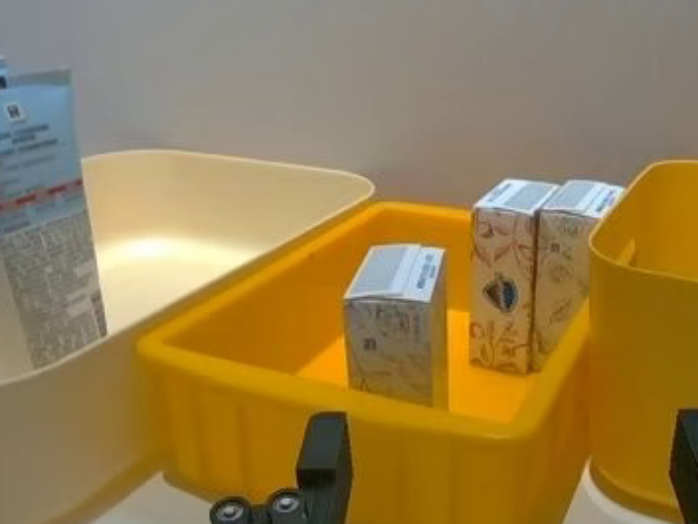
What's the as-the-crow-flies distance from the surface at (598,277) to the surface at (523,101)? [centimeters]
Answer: Approximately 21.9 cm.
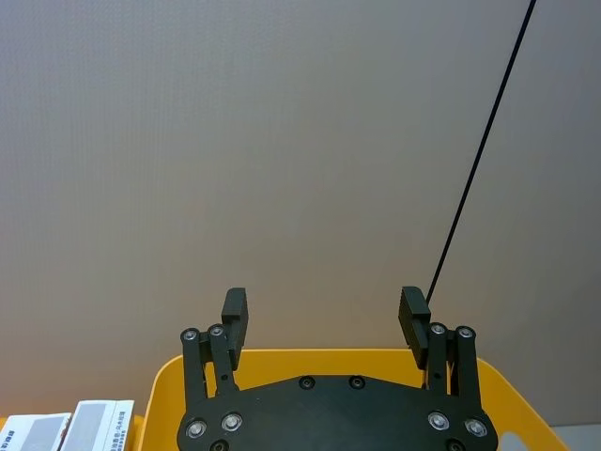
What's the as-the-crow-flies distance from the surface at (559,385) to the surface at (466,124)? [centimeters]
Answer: Approximately 34.4 cm.
